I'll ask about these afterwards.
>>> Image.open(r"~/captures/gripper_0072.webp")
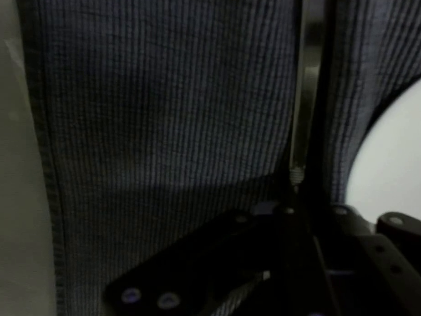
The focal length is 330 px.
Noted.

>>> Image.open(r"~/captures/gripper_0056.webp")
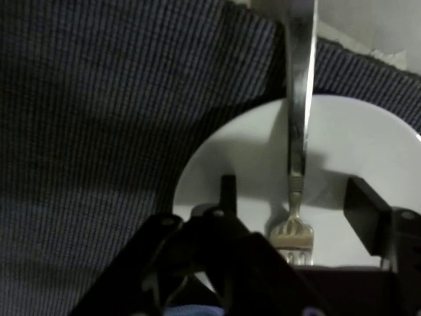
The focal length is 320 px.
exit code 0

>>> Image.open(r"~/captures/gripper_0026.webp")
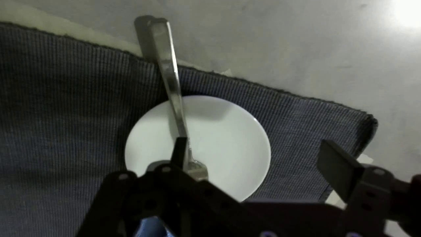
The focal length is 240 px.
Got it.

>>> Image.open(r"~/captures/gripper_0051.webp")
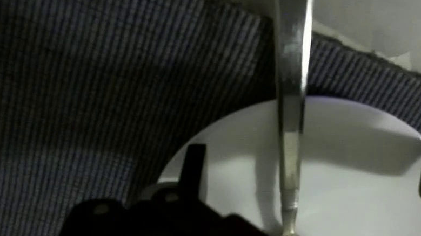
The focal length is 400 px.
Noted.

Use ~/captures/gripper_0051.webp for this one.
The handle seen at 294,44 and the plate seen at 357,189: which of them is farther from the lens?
the plate
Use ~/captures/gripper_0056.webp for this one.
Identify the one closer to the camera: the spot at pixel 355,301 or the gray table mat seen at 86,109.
the spot at pixel 355,301
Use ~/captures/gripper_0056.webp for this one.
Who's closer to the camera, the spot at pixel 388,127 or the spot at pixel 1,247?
the spot at pixel 388,127
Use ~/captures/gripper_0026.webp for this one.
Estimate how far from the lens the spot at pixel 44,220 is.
28.5 centimetres
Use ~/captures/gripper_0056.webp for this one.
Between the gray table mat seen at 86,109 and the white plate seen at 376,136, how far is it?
14.0 centimetres
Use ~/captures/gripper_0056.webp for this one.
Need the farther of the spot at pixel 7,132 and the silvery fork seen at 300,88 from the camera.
the spot at pixel 7,132
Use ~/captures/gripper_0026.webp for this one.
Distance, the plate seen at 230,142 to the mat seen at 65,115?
15.4 centimetres
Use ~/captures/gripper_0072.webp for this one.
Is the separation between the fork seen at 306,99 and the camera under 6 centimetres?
no
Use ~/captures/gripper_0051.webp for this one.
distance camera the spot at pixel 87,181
19.0 centimetres
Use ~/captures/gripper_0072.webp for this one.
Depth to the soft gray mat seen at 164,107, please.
15.8 centimetres
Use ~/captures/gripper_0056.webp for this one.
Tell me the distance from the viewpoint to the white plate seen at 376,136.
14.6 centimetres
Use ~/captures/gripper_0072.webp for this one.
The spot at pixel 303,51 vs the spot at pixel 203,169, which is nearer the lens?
the spot at pixel 303,51
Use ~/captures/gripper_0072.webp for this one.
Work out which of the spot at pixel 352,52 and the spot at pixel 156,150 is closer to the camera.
the spot at pixel 352,52
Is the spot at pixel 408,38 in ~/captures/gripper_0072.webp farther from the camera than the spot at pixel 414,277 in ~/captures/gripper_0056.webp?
yes
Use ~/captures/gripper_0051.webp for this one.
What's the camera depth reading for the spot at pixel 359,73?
15.4 centimetres
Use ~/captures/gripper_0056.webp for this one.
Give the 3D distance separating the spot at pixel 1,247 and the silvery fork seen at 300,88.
20.1 centimetres
